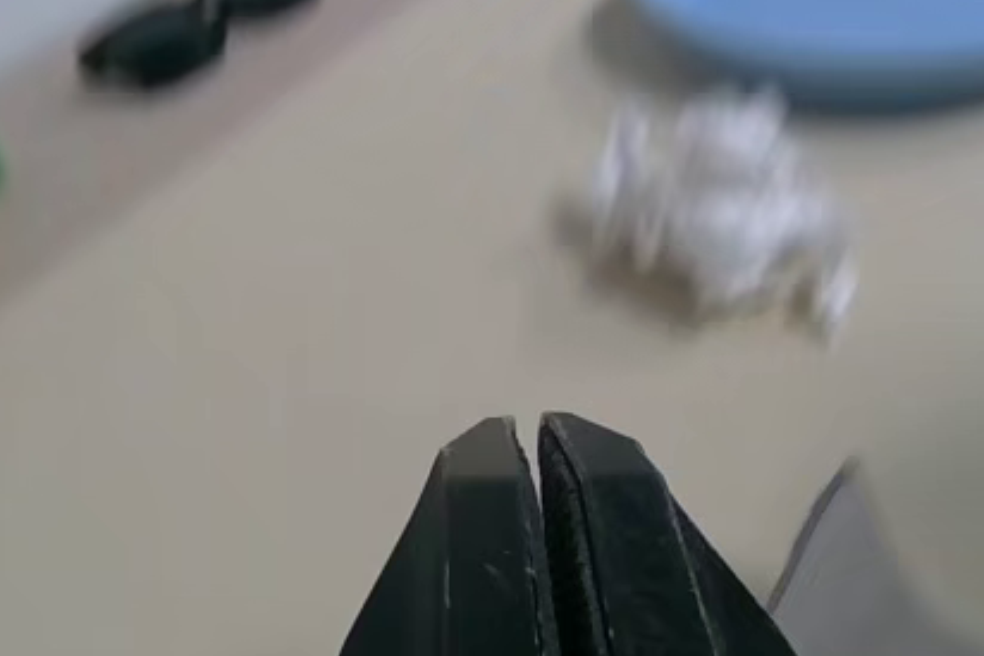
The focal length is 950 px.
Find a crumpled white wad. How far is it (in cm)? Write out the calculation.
Pixel: (720, 215)
Edges: (585, 184), (845, 222)
Span in pixels = √((845 − 585)² + (222 − 184)²) = 263 px
Actual span ≈ 7.4 cm
Distance = focal length × actual span / span in pixels = 950 × 7.4 / 263 = 26.7 cm
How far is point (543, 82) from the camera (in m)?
0.375
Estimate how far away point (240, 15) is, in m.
0.484
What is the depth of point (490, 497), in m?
0.077
